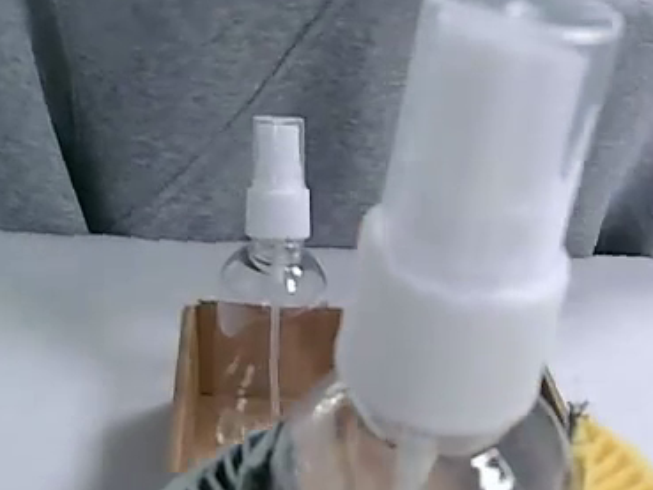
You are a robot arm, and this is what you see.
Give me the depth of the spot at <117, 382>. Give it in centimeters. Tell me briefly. Seen from the camera, the spot at <117, 382> lies at a depth of 39.3 centimeters.
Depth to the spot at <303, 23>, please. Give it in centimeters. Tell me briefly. From the lens, the spot at <303, 23> is about 44.5 centimeters away.
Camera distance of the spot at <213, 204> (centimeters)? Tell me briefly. The estimated depth of the spot at <213, 204> from the camera is 50.8 centimeters.
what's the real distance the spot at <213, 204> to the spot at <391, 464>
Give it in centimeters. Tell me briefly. The spot at <213, 204> and the spot at <391, 464> are 42.5 centimeters apart.
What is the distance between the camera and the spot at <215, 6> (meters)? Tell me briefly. The depth of the spot at <215, 6> is 0.450 meters.
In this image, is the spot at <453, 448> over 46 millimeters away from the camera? Yes
